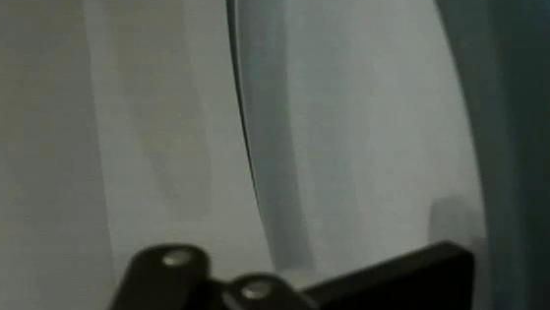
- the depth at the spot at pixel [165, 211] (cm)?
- approx. 57.7 cm
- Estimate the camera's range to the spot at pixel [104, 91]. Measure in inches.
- approx. 22.1 in
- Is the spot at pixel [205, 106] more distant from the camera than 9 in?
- yes
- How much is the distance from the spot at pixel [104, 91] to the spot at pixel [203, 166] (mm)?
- approx. 94 mm
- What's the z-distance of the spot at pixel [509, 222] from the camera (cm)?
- approx. 10.7 cm
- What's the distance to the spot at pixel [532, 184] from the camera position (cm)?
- approx. 10.4 cm
